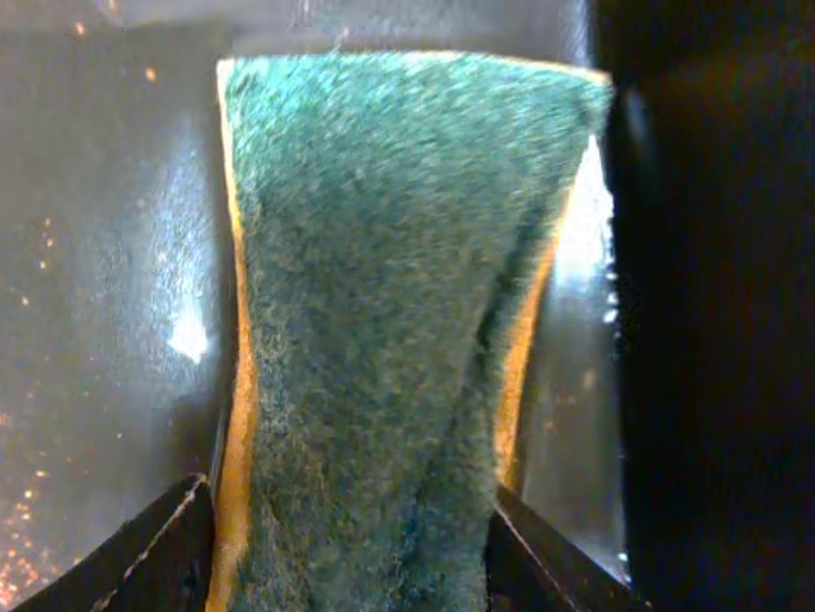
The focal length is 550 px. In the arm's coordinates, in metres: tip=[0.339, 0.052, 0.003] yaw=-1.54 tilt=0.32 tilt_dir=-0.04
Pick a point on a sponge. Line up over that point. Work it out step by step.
Sponge: at (403, 153)
Spot straight below the gripper: (335, 506)
Error right in the image ≈ 0.010 m
Error up in the image ≈ 0.059 m
Image right, in the arm's axes = (cos(yaw), sin(yaw)) = (cos(-1.54), sin(-1.54)) = (0.031, -1.000)
Image up, in the arm's axes = (-sin(yaw), cos(yaw)) = (1.000, 0.031)
Move = error right * image right + error up * image up = 0.010 * (0.031, -1.000) + 0.059 * (1.000, 0.031) = (0.059, -0.008) m
New position = tip + move = (0.339, 0.052) + (0.059, -0.008) = (0.398, 0.044) m
Length of the move = sqrt(0.059^2 + (-0.008)^2) = 0.060 m
Lined up before moving (within 0.02 m)? 0.060 >= 0.02, so no
